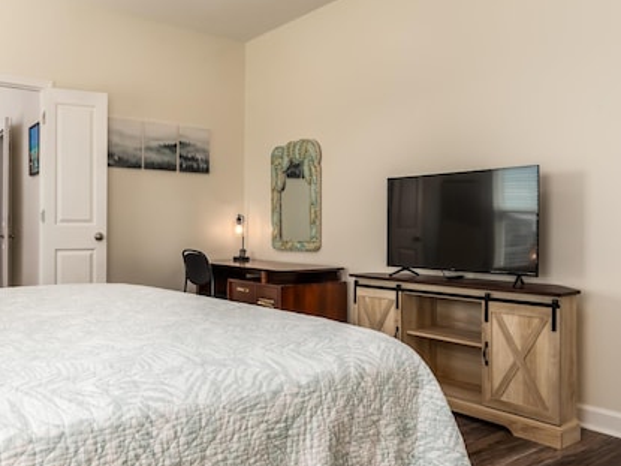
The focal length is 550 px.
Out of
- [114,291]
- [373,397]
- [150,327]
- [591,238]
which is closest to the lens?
[373,397]

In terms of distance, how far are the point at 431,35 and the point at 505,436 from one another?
8.47 ft

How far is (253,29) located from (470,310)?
3226mm

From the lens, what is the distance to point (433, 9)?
3.86 m

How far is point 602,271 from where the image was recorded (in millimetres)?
3068

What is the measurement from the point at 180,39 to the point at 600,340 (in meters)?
4.07

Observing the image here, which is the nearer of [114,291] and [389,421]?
[389,421]

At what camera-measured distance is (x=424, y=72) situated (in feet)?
12.9

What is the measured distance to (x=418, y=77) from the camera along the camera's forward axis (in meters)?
3.97

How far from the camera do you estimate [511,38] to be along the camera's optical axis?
3450 mm

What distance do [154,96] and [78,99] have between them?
0.74 meters

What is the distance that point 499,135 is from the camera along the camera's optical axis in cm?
351

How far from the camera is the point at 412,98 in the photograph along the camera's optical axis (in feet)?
13.1

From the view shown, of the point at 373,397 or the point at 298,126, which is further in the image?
the point at 298,126

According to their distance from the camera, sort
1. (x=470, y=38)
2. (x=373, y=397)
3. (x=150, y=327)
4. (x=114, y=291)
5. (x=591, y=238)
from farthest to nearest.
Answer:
(x=470, y=38) → (x=591, y=238) → (x=114, y=291) → (x=150, y=327) → (x=373, y=397)

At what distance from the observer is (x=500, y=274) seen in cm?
333

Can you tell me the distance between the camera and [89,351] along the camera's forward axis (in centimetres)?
121

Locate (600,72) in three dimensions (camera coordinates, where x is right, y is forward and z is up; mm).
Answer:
(1527, 3090, 851)

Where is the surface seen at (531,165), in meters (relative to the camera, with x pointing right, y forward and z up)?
(1.23, 3.23, 0.38)

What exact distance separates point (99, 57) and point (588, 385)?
13.9 ft

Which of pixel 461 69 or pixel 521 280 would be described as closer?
pixel 521 280

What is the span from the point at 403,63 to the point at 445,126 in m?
0.62

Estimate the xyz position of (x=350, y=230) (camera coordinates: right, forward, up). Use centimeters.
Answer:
(31, 444, 2)
